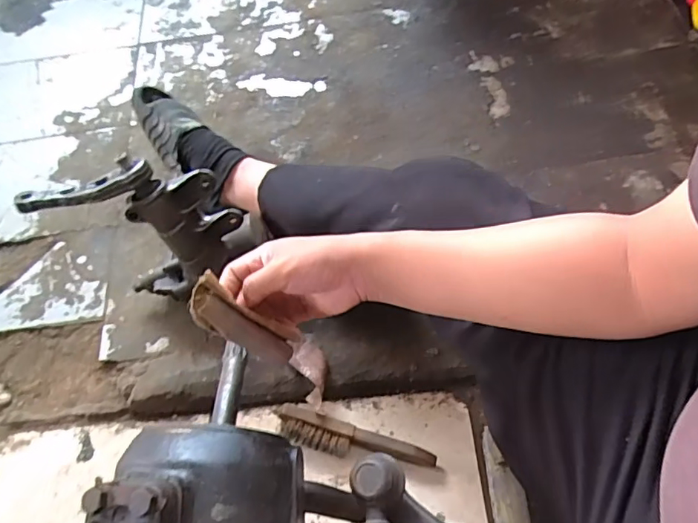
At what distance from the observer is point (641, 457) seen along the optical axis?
427mm

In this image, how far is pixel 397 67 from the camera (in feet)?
3.661

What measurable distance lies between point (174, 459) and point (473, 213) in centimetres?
38.5

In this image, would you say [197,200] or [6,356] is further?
[6,356]

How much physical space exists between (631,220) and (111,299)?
0.802 meters

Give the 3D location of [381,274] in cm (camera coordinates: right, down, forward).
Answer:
(3.0, 1.2, 48.5)

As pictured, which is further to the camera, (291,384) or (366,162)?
(366,162)

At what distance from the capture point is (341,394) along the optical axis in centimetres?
81.3

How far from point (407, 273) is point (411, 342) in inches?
14.59

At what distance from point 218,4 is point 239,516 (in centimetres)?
114.3

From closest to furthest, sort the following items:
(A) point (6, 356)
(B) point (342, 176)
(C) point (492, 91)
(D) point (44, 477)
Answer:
(B) point (342, 176), (D) point (44, 477), (A) point (6, 356), (C) point (492, 91)

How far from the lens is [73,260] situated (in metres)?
0.945

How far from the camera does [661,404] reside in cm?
43.0

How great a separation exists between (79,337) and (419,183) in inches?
24.93

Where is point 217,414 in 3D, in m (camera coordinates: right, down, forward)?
(-0.140, 0.163, 0.557)

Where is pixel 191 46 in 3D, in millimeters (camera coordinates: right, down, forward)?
(-345, -472, 1148)

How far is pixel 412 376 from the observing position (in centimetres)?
80.7

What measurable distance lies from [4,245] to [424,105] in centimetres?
84.6

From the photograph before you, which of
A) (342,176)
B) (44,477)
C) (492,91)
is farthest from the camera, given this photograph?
(492,91)

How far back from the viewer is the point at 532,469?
52.5 cm

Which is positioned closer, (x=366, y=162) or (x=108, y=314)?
(x=108, y=314)

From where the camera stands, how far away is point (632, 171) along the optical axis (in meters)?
0.938

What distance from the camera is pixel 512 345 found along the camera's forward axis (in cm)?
52.1
